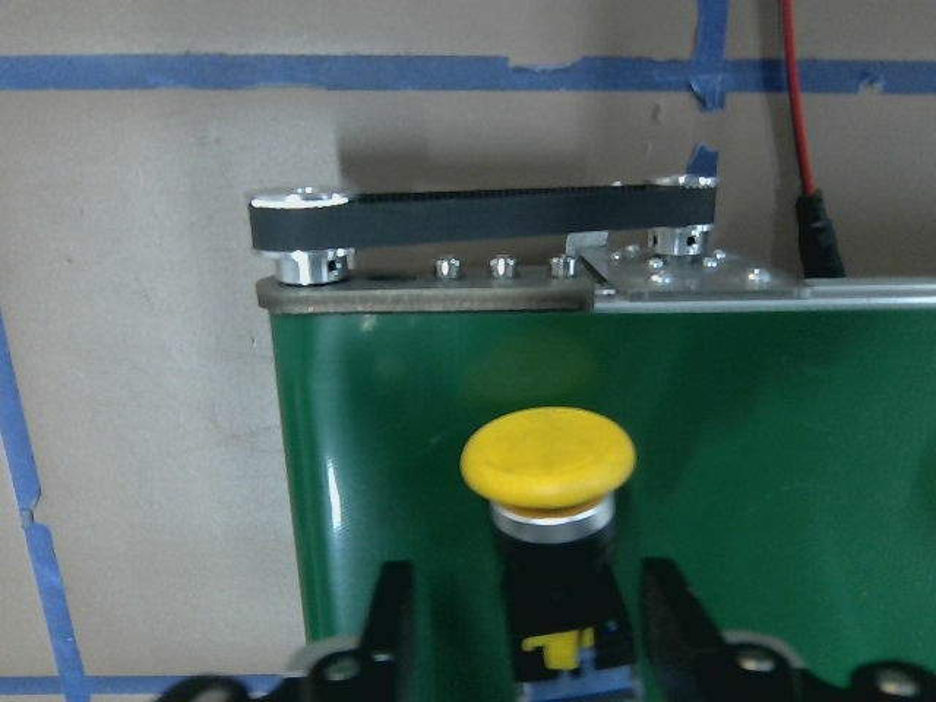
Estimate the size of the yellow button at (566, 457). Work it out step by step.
Actual size: about 3.9 cm
Endpoints: (462, 457), (633, 457)
Apparent size = 633 - 462 = 171 px
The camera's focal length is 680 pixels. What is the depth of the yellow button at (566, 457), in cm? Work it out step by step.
Depth = focal length * actual size / apparent size = 680 * 3.9 / 171 = 15.5 cm
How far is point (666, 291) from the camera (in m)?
0.166
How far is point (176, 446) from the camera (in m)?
0.250
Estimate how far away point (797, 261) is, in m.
0.233
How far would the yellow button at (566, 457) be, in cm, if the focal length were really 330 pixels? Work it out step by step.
Depth = focal length * actual size / apparent size = 330 * 3.9 / 171 = 7.5 cm
